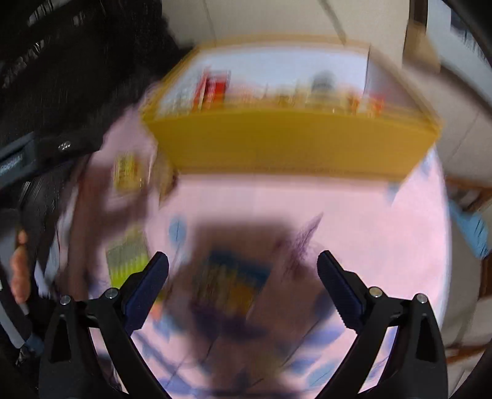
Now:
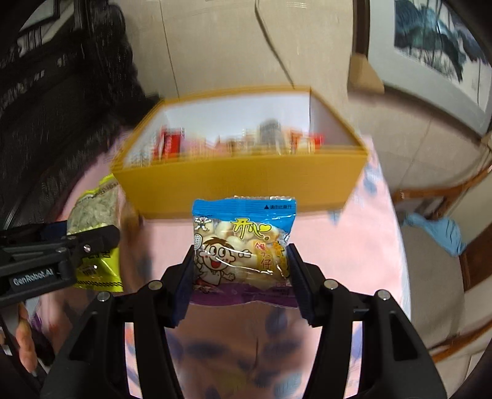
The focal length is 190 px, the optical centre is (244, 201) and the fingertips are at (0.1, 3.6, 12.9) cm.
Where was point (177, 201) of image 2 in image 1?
[218, 156]
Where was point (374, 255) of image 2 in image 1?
[423, 243]
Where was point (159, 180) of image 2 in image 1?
[198, 131]
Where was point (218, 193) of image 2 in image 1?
[265, 151]
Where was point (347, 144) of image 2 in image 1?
[412, 113]
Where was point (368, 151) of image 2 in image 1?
[439, 126]
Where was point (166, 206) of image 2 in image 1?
[205, 160]
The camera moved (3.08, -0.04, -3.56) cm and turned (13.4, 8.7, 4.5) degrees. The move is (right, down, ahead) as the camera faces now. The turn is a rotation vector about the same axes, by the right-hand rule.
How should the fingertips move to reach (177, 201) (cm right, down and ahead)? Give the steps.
Match in image 1: (218, 156)
Lens distortion: too large to triangulate
Depth ≈ 24.3 cm
Right of the camera ≈ -9.0 cm
Down from the camera ≈ 0.1 cm
From the fingertips = (right, down, depth) − fingertips = (-9.0, 0.1, 24.3) − (0.1, 3.6, 12.9) = (-9.1, -3.5, 11.4) cm
Between the fingers? no
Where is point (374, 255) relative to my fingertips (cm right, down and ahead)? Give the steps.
Match in image 1: (423, 243)
Lens distortion: too large to triangulate
Depth ≈ 21.5 cm
Right of the camera ≈ 18.5 cm
Down from the camera ≈ 7.8 cm
From the fingertips = (right, down, depth) − fingertips = (18.5, 7.8, 21.5) − (0.1, 3.6, 12.9) = (18.4, 4.2, 8.6) cm
Between the fingers? no
